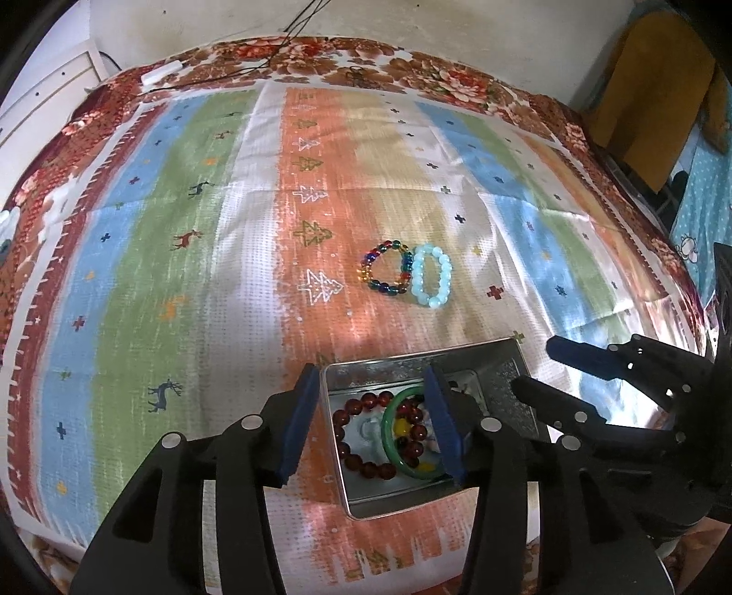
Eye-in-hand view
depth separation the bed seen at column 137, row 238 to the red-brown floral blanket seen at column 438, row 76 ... 44.2 cm
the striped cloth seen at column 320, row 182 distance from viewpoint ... 33.4 cm
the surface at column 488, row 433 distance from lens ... 7.0 cm
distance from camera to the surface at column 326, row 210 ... 31.0 cm
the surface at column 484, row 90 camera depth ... 69.7 cm
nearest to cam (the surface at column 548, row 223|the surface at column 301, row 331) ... The surface at column 301, row 331
